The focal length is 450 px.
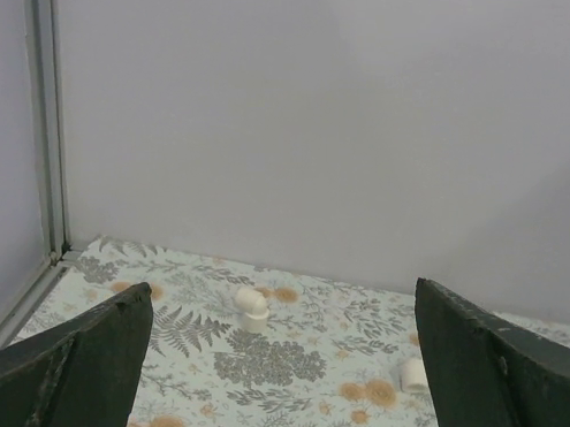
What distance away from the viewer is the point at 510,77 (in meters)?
0.633

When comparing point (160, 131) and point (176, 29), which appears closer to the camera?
point (176, 29)

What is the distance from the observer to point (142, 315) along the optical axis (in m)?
0.139

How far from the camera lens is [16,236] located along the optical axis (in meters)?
0.655

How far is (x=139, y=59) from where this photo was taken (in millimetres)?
641

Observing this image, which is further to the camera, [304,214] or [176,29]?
[304,214]

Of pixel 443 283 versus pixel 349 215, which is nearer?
pixel 349 215

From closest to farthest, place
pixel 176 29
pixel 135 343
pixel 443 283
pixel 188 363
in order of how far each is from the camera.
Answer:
pixel 135 343 < pixel 188 363 < pixel 176 29 < pixel 443 283

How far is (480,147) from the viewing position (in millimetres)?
681

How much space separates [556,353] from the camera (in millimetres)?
87

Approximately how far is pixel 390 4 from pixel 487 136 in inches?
9.45

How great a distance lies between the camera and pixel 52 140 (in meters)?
0.676

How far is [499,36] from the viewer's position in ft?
2.000

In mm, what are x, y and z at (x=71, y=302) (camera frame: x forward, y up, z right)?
(625, -124, -298)

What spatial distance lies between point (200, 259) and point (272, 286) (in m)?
0.132

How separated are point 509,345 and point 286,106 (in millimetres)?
604

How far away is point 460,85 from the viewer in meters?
0.641

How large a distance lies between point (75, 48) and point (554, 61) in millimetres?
661

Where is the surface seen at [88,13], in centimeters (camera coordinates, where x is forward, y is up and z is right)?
(61.5, 26.7, -26.3)

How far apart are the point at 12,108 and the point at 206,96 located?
0.253m

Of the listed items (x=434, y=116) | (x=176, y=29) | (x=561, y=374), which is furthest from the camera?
(x=434, y=116)

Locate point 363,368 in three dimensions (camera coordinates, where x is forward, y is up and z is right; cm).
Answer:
(62.1, -21.8, 11.0)

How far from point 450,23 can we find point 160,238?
552mm
